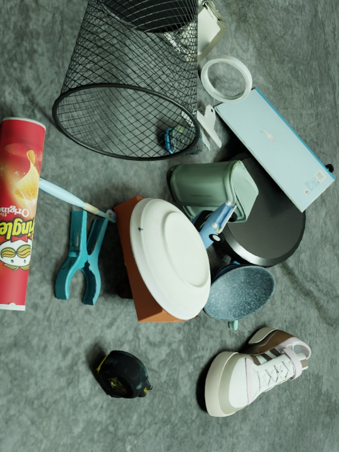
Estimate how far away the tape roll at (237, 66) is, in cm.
101.5
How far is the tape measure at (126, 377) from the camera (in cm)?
79.4
